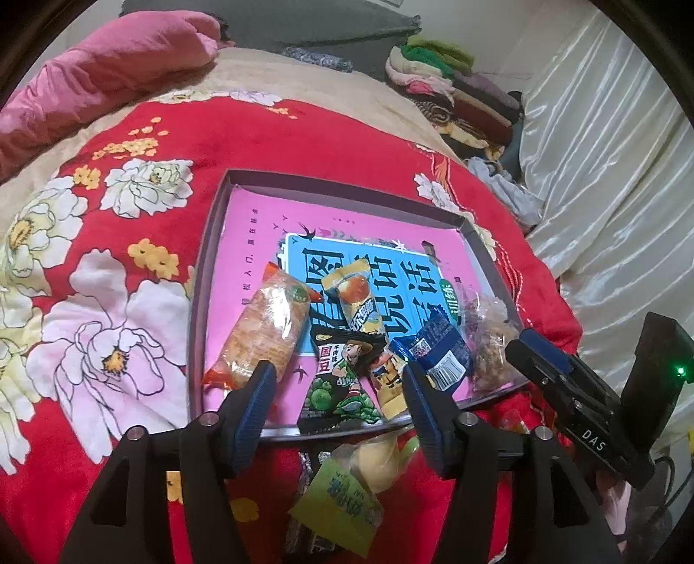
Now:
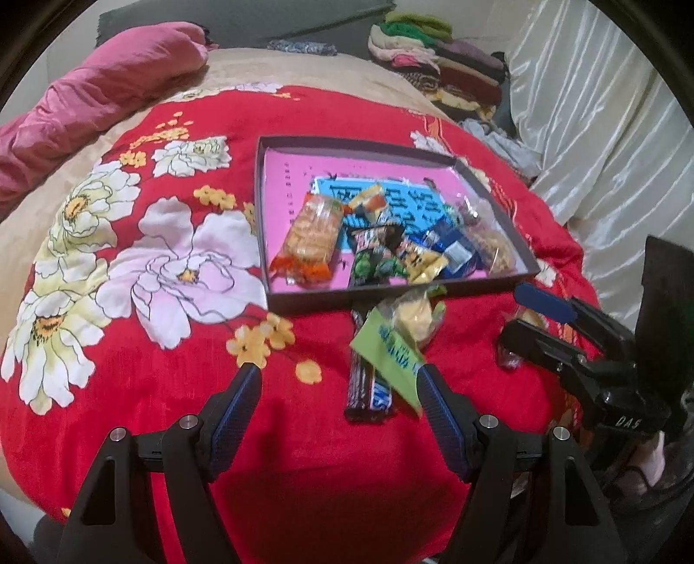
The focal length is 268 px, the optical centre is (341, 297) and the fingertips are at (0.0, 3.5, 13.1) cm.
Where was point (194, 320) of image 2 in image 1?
[114, 438]
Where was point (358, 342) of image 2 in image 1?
[300, 509]
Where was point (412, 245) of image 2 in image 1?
[393, 361]
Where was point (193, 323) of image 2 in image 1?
[114, 441]
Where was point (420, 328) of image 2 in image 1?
[381, 483]
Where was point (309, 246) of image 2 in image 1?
[254, 361]
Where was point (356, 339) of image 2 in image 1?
[297, 506]
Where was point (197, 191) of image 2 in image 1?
[132, 248]
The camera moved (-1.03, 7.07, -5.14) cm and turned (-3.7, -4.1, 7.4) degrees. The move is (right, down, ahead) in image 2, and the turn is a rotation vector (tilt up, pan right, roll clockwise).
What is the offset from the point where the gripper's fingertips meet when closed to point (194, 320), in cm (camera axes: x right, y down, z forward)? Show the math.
Same point in image 1: (114, 438)
Lens distortion: too large to triangulate
Depth: about 15.6 cm
Right of the camera: about -9.7 cm
Down from the camera: about 1.5 cm
Offset = (right, down, depth) - fingertips = (-9.7, 1.5, 15.6) - (0.0, 3.5, 13.1) = (-9.7, -2.0, 2.5) cm
If I closed now, would that point be between the fingertips? no
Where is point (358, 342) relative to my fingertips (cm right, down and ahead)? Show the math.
Same point in image 1: (300, 509)
Lens distortion: too large to triangulate
Depth: about 15.7 cm
Right of the camera = (x - centre x) * depth / focal length = (358 - 341) * 15.7 / 268 = 1.0 cm
Down from the camera = (y - centre y) * depth / focal length = (342 - 297) * 15.7 / 268 = 2.6 cm
Offset = (right, down, depth) - fingertips = (1.0, 2.6, 15.7) - (0.0, 3.5, 13.1) = (1.0, -0.9, 2.6) cm
If I closed now, would that point be between the fingertips? no
